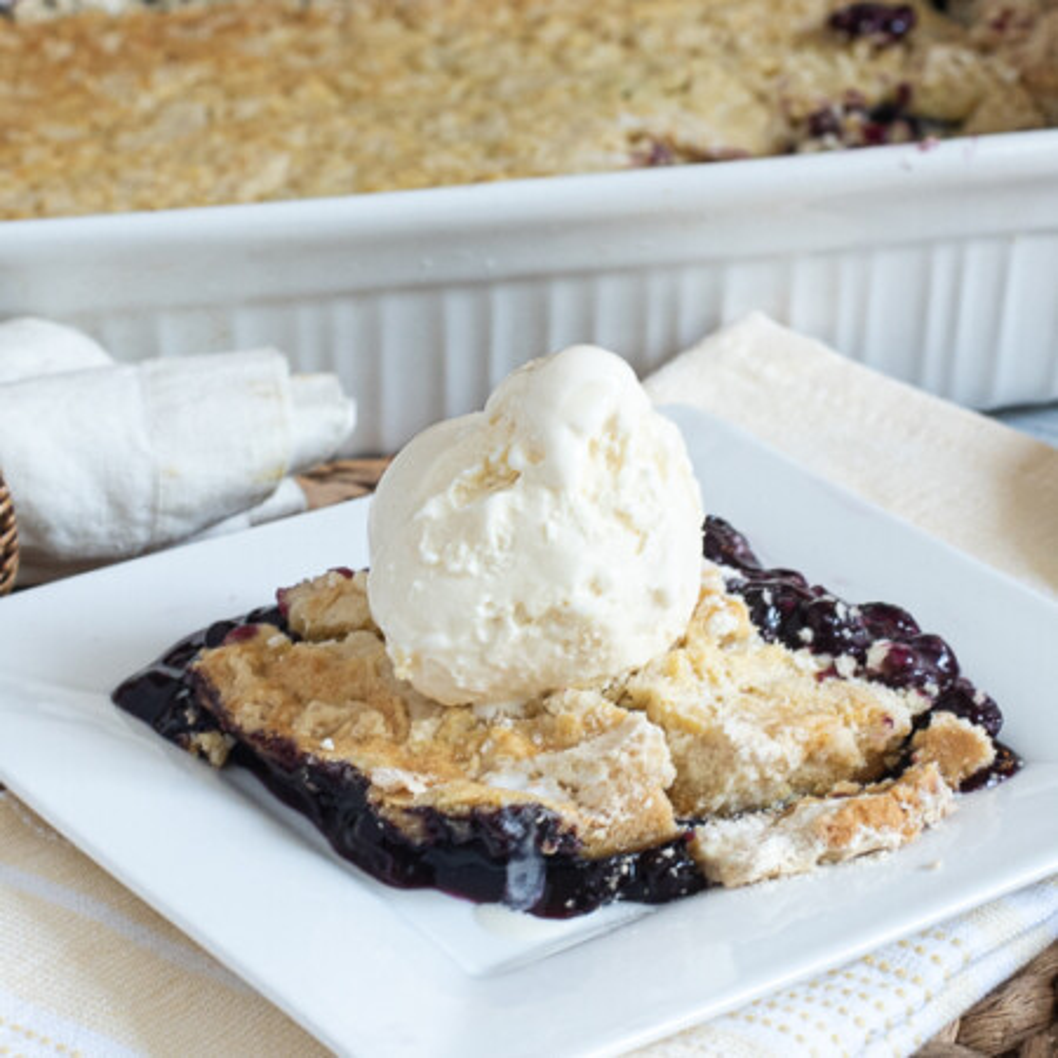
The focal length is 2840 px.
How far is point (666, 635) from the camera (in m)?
0.463
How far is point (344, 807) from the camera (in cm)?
44.2
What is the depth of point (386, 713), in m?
0.459
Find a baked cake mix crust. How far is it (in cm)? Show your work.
Location: (588, 751)
Edges: (116, 694), (1012, 758)
Span in the image = sqrt((1012 - 116)^2 + (758 - 694)^2) = 898 px
True span: about 14.2 cm
Depth = focal length * true span / span in the image = 2840 * 14.2 / 898 = 44.9 cm
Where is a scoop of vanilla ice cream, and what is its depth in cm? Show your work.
Location: (537, 539)
Edges: (410, 680), (654, 412)
Span in the image = sqrt((654 - 410)^2 + (680 - 412)^2) = 362 px
True span: about 5.8 cm
Depth = focal length * true span / span in the image = 2840 * 5.8 / 362 = 45.5 cm
